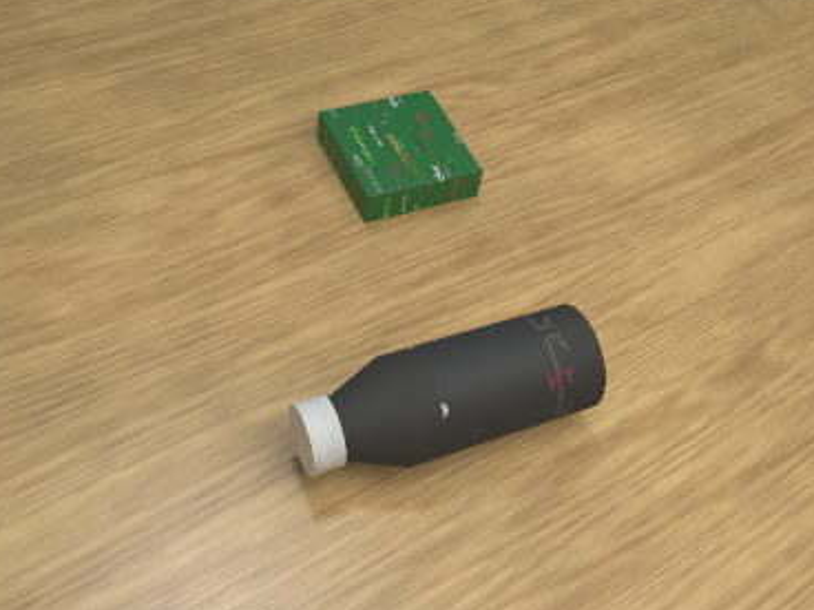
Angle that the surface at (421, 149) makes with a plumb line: 90°
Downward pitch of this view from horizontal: 51°
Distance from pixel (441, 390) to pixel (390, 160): 16.0 cm
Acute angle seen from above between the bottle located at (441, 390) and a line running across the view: 23°
